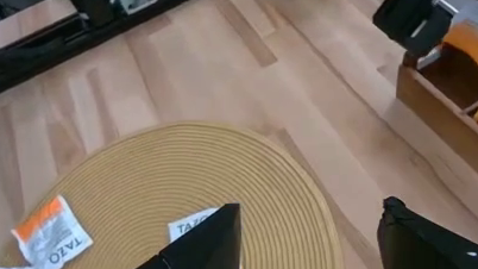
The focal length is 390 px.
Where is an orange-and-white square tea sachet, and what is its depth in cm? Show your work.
Position in the image: (52, 237)
Edges: (25, 259), (78, 220)
Size in the image = sqrt((78 - 25)^2 + (259 - 220)^2) = 66 px
Real size: about 6.5 cm
Depth = focal length * real size / size in the image = 390 * 6.5 / 66 = 38.4 cm
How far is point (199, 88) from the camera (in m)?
0.49
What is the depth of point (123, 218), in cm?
41.1
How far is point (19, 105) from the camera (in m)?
0.54
